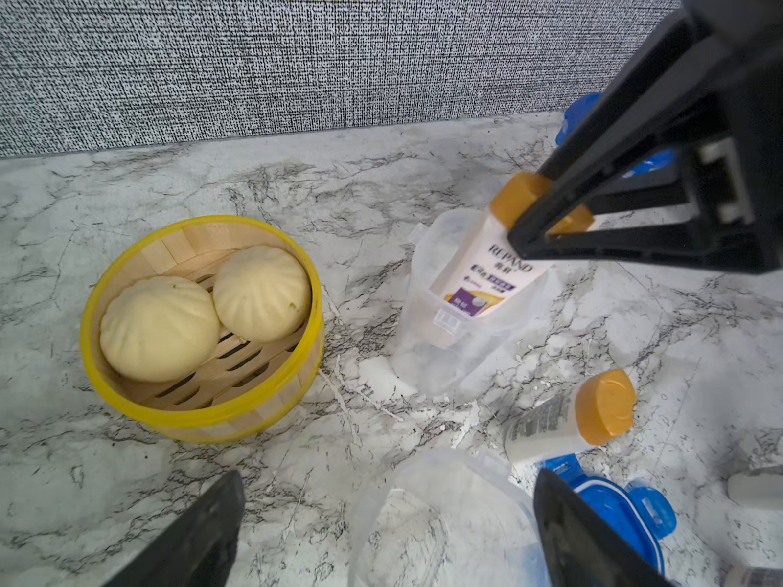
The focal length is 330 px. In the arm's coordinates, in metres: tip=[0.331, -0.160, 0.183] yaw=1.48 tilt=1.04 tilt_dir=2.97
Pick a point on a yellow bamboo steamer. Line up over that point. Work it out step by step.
Yellow bamboo steamer: at (259, 392)
Going straight down, the gripper lands at: (351, 505)
Error right in the image: about -0.064 m
Error up in the image: about 0.056 m
Image right, in the arm's axes = (cos(yaw), sin(yaw)) = (cos(1.48), sin(1.48)) = (0.091, 0.996)
Image up, in the arm's axes = (-sin(yaw), cos(yaw)) = (-0.996, 0.091)
Move = error right * image right + error up * image up = -0.064 * (0.091, 0.996) + 0.056 * (-0.996, 0.091) = (-0.062, -0.059) m
New position = tip + move = (0.331, -0.160) + (-0.062, -0.059) = (0.269, -0.219) m
Length of the move = sqrt((-0.062)^2 + (-0.059)^2) = 0.086 m
Lined up before moving (within 0.02 m)? 0.086 >= 0.02, so no
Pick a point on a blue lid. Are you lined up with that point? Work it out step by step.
Blue lid: at (637, 512)
Going straight down, the gripper lands at: (351, 505)
Error right in the image: about 0.220 m
Error up in the image: about -0.006 m
Image right, in the arm's axes = (cos(yaw), sin(yaw)) = (cos(1.48), sin(1.48)) = (0.091, 0.996)
Image up, in the arm's axes = (-sin(yaw), cos(yaw)) = (-0.996, 0.091)
Move = error right * image right + error up * image up = 0.220 * (0.091, 0.996) + (-0.006) * (-0.996, 0.091) = (0.026, 0.219) m
New position = tip + move = (0.331, -0.160) + (0.026, 0.219) = (0.357, 0.059) m
Length of the move = sqrt(0.026^2 + 0.219^2) = 0.221 m
Lined up (within 0.02 m)? 0.221 >= 0.02, so no
